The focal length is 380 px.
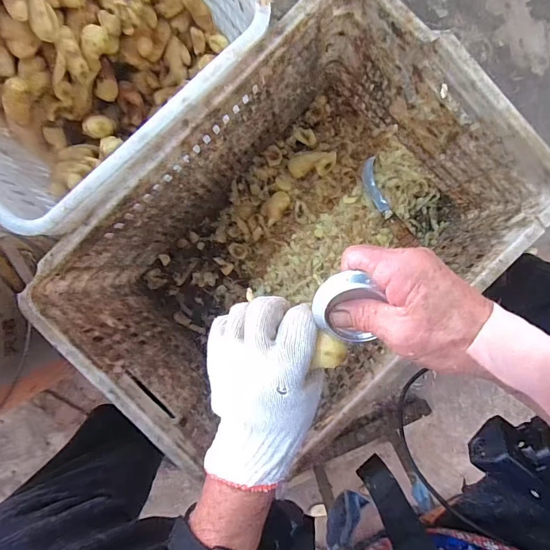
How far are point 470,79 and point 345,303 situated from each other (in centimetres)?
30.4

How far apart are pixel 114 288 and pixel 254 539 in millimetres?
432

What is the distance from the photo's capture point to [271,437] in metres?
0.28

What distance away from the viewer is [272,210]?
632 mm

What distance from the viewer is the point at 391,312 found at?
239 mm

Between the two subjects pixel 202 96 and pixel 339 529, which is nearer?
pixel 202 96

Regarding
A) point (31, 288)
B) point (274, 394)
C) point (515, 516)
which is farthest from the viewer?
point (31, 288)

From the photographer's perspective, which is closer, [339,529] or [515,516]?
[515,516]

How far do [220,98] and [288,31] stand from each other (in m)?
0.10

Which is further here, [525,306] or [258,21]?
[525,306]

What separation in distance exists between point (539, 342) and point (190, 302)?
1.811 feet

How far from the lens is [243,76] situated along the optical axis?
0.40m

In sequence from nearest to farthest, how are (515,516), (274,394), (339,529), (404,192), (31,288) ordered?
(274,394), (515,516), (31,288), (339,529), (404,192)

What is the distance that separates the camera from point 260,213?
64.7 cm

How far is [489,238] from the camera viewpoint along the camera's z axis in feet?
1.50

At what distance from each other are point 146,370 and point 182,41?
1.560ft

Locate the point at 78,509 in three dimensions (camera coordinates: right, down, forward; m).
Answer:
(-0.152, 0.182, 0.315)

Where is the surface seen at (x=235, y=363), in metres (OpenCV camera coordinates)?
(-0.028, 0.065, 0.286)

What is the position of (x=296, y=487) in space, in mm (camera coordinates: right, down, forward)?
(41, 384, 701)

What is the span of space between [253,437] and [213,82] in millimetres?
338

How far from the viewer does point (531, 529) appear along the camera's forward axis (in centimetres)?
31.1

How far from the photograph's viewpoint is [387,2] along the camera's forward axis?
1.262ft

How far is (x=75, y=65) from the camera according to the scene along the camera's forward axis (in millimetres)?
502
